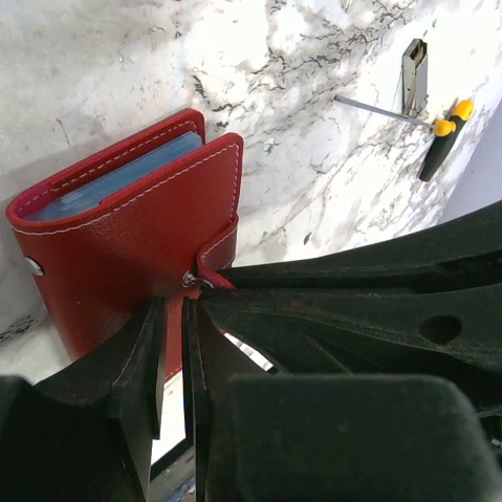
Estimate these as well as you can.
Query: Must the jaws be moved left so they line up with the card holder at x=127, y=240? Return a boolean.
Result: True
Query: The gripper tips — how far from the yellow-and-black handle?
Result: Around 35.3 cm
